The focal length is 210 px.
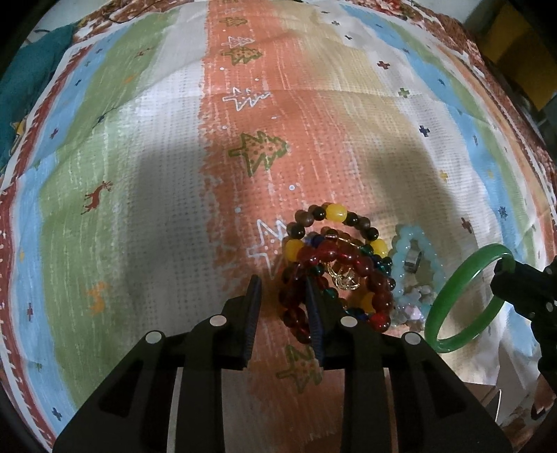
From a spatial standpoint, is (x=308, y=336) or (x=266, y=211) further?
(x=266, y=211)

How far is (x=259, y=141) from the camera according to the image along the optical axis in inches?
5.86

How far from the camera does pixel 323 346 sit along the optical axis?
0.225 feet

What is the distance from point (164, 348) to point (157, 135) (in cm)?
15.7

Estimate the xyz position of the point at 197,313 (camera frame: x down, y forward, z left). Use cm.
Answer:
(5.0, 11.5, 5.1)

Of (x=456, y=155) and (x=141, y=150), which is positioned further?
(x=456, y=155)

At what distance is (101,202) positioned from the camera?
123 millimetres

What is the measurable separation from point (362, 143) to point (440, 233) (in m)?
0.105

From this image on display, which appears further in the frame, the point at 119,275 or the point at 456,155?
the point at 456,155

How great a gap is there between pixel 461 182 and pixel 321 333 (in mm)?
232

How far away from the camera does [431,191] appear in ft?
0.533

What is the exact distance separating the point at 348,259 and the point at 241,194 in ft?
0.263

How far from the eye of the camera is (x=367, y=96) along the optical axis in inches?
7.24

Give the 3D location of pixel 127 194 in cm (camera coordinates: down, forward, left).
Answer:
(-2.6, 12.7, 11.6)

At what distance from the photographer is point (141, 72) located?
16.0 centimetres

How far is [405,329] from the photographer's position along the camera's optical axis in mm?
129

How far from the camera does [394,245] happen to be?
14.3cm

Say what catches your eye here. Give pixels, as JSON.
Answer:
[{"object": "dark red bead bracelet", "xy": [291, 295]}, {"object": "pale blue bead bracelet", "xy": [414, 254]}]
